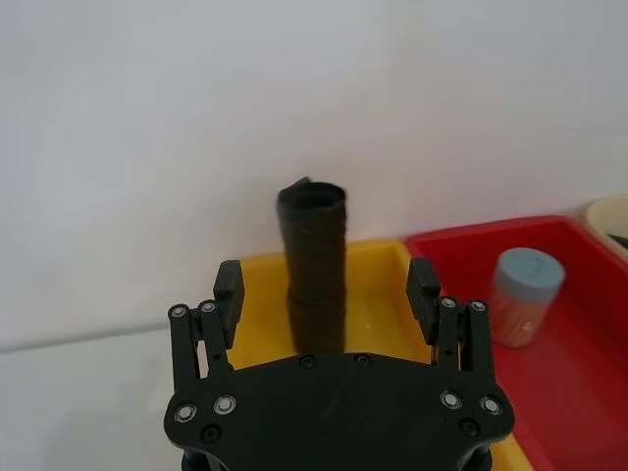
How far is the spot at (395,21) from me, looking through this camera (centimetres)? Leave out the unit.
27.4
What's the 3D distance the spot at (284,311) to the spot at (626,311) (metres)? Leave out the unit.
0.321
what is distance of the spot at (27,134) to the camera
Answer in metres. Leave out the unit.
0.286
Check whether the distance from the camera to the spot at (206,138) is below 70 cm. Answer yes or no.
Yes.
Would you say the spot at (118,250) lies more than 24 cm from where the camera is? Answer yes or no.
Yes.
